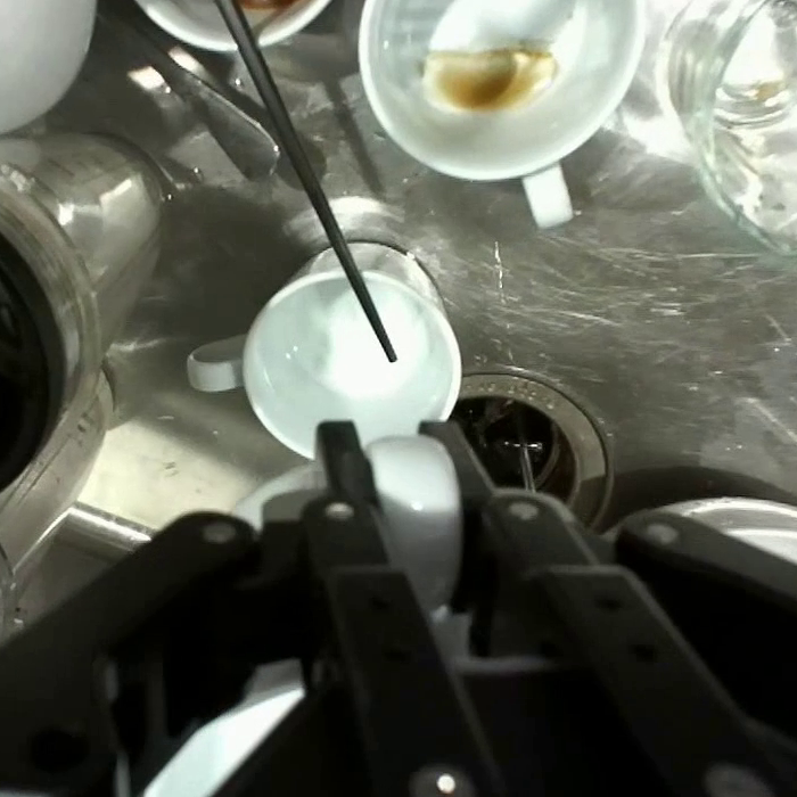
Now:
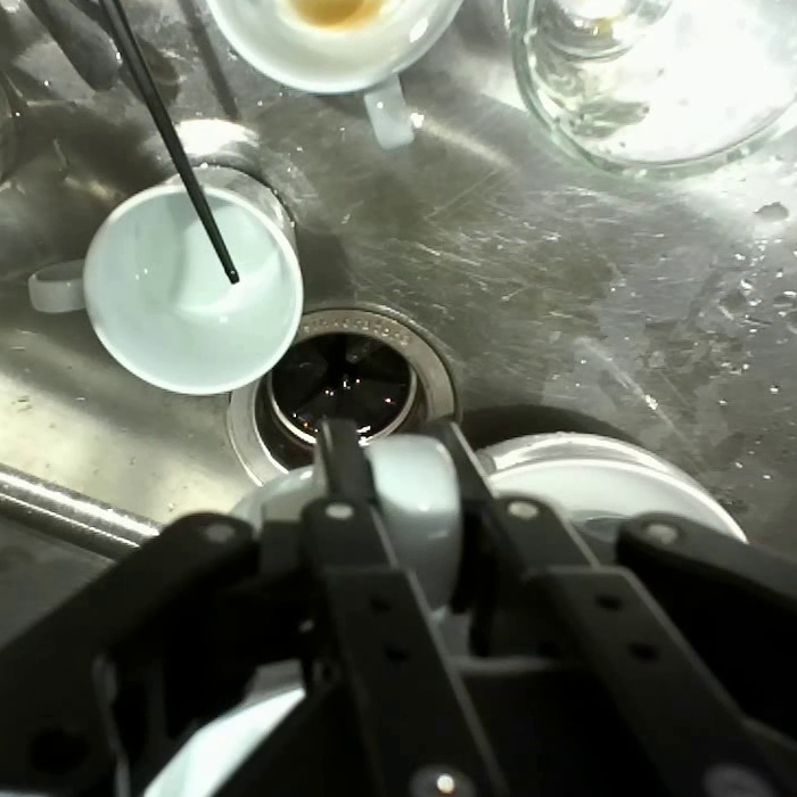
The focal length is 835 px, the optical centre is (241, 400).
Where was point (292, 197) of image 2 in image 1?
[437, 268]
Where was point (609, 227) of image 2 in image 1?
[772, 287]
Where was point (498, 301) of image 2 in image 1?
[652, 363]
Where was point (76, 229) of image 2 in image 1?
[223, 305]
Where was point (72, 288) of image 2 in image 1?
[230, 368]
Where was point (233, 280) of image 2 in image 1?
[391, 359]
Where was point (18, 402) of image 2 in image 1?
[166, 468]
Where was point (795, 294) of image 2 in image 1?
out of view
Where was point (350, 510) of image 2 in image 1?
on the gripper
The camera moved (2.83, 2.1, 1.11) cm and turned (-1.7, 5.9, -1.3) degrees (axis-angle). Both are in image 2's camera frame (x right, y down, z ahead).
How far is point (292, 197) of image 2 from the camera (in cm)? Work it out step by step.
Match in image 1: (437, 268)
Lens distortion: small
Without the rotation = (437, 268) rotated by (1.7, -5.9, 1.3) degrees = (352, 249)
Shift in x = 352 - 292 = 60 px
Pixels from centre = 352 - 241 = 111 px
Depth = (focal length · move right - pixels from centre · move ahead) / shift = (835 · 2.83 - 111 · 1.11) / 60 = (2363.05 - 123.21) / 60 = 2239.84 / 60 = 37.3 cm
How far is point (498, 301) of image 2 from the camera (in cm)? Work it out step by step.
Match in image 1: (652, 363)
Lens distortion: small
Without the rotation = (652, 363) rotated by (1.7, -5.9, 1.3) degrees = (551, 348)
Shift in x = 551 - 498 = 53 px
Pixels from centre = 551 - 241 = 310 px
Depth = (focal length · move right - pixels from centre · move ahead) / shift = (835 · 2.83 - 310 · 1.11) / 53 = (2363.05 - 344.1) / 53 = 2018.95 / 53 = 38.1 cm
